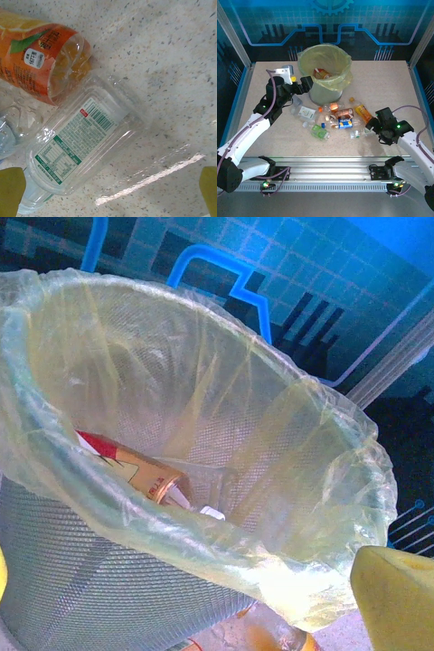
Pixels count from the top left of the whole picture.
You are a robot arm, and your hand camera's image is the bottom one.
- forward reach from the fingertips to the translucent yellow-green bag near (182, 529): 3.6 centimetres
